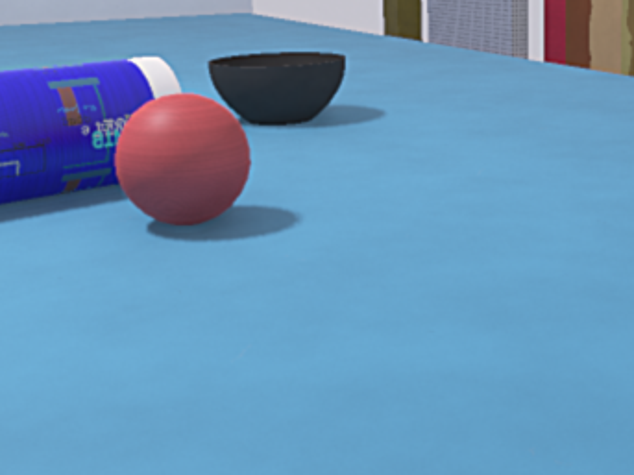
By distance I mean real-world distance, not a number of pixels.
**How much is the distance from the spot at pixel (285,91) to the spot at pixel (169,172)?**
10 inches

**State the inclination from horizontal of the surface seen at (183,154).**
75 deg

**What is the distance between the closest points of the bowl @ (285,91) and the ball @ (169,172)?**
8 inches

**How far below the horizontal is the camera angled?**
16 deg

